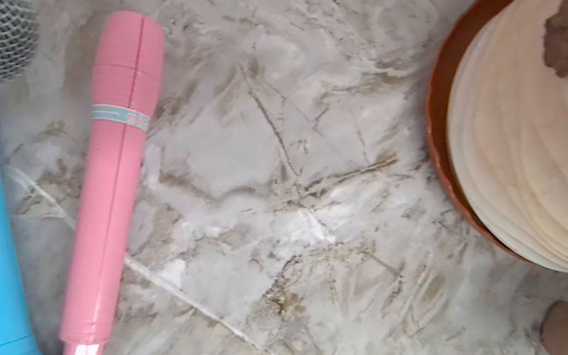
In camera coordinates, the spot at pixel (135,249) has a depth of 29.9 centimeters.
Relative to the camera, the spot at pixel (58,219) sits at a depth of 29.2 centimeters.
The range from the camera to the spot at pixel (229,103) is 32.4 centimeters.
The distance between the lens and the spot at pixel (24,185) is 29.0 centimeters.
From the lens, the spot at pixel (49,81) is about 30.2 centimeters away.
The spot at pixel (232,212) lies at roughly 31.4 centimeters from the camera.
